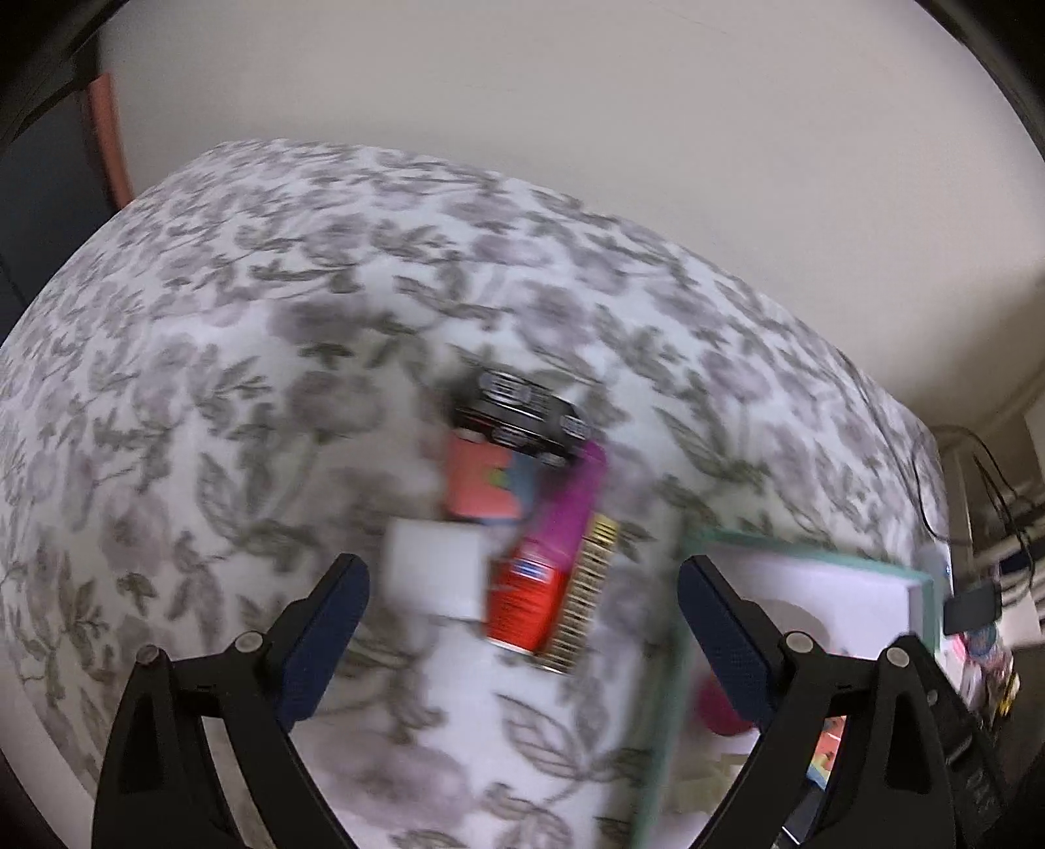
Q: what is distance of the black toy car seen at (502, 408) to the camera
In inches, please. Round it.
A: 7 in, roughly.
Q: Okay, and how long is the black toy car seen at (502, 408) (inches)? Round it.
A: I'd put the black toy car seen at (502, 408) at 3 in.
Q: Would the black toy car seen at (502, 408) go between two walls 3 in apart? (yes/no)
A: yes
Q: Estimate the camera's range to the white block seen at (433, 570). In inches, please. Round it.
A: It's roughly 6 in from the lens.
